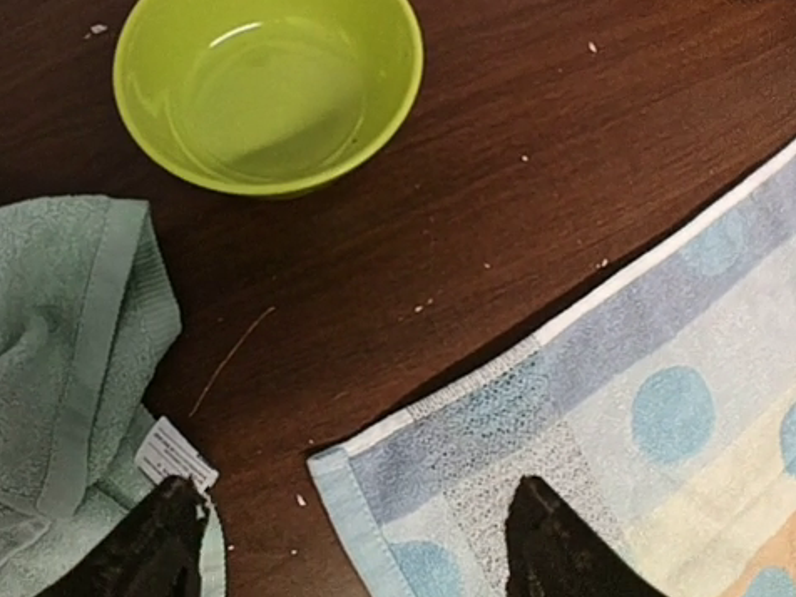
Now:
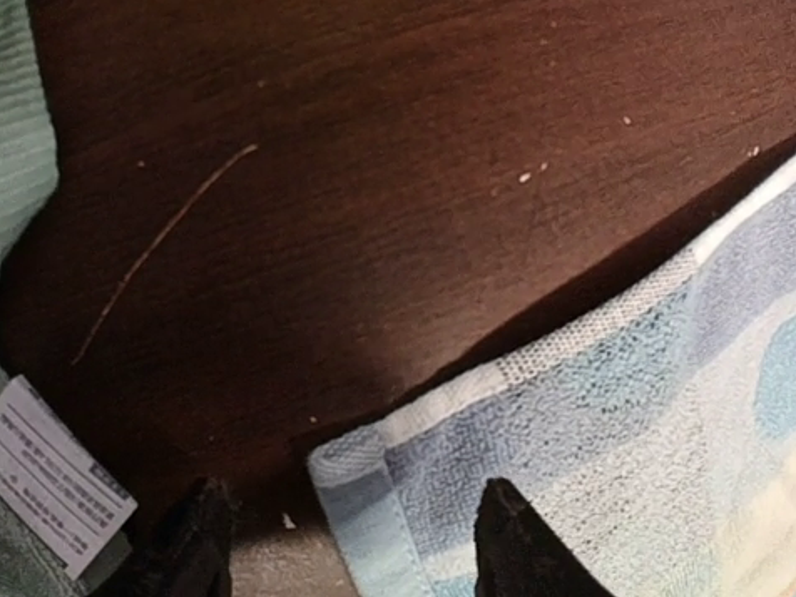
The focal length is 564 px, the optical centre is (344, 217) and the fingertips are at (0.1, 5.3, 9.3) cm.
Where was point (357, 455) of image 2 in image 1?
[333, 461]
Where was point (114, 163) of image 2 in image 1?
[207, 319]
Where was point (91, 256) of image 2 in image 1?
[198, 364]
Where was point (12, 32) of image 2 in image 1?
[154, 259]
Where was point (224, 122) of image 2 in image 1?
[258, 298]
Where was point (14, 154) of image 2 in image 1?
[160, 316]
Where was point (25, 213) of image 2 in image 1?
[167, 343]
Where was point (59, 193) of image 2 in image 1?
[182, 334]
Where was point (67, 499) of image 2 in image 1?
[185, 471]
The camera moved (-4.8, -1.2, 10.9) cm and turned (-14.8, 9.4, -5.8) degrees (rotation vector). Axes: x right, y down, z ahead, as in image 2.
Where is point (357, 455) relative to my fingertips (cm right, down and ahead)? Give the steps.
Match in image 1: (333, 461)
Lens distortion: too large to triangulate
Estimated depth ~ 10.7 cm
Right of the camera ~ 0.3 cm
Down from the camera ~ 4.8 cm
Offset = (right, down, depth) - fingertips = (0.3, 4.8, 10.7) - (0.1, 5.3, 9.3) = (0.2, -0.5, 1.4) cm
Between the fingers? maybe
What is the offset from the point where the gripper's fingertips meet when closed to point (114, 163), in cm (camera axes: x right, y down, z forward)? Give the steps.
Match in image 1: (207, 319)
Lens distortion: too large to triangulate
Estimated depth ~ 9.9 cm
Right of the camera ~ -4.3 cm
Down from the camera ~ -1.0 cm
Offset = (right, down, depth) - fingertips = (-4.3, -1.0, 9.9) - (0.1, 5.3, 9.3) = (-4.4, -6.3, 0.6) cm
Between the fingers? no
